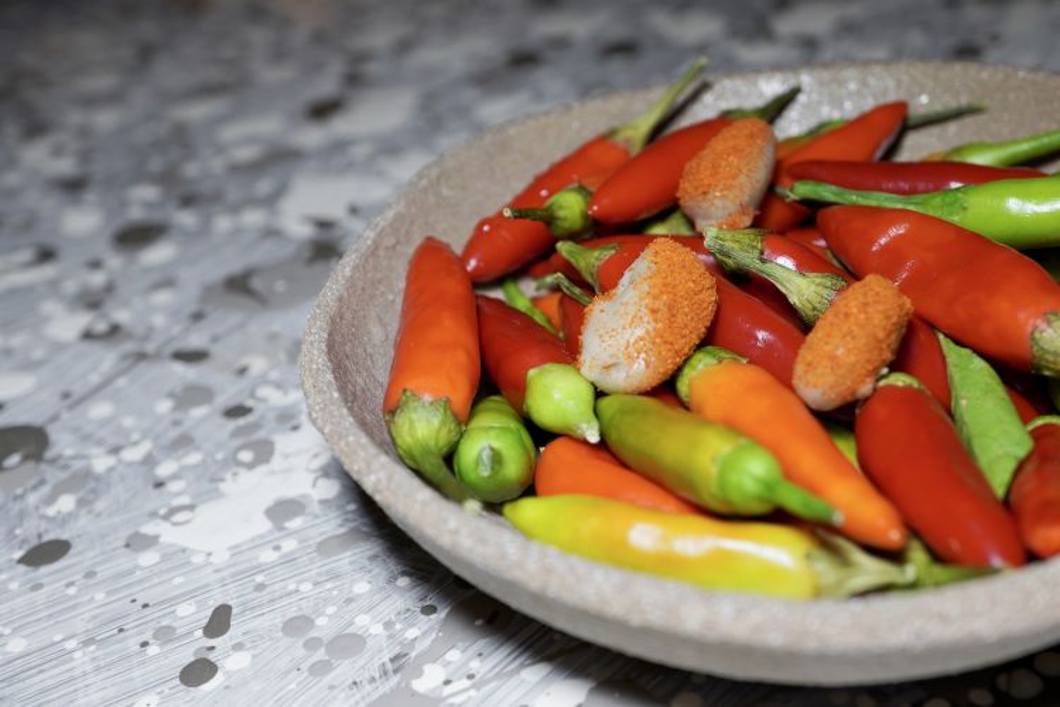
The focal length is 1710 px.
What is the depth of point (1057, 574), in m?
0.22
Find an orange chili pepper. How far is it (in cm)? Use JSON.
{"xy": [434, 364], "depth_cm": 27.7}
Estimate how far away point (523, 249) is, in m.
0.32
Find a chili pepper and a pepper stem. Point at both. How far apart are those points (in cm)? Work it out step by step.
Chili pepper: pixel (704, 549), depth: about 23.8 cm
Pepper stem: pixel (780, 276), depth: about 27.5 cm
Gap in the image plane: about 4.3 cm
Depth gap = 27.5 - 23.8 = 3.7 cm
Straight-line distance = sqrt(gap in the image plane^2 + depth gap^2) = sqrt(4.3^2 + 3.7^2) = 5.7 cm
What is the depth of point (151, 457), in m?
0.34
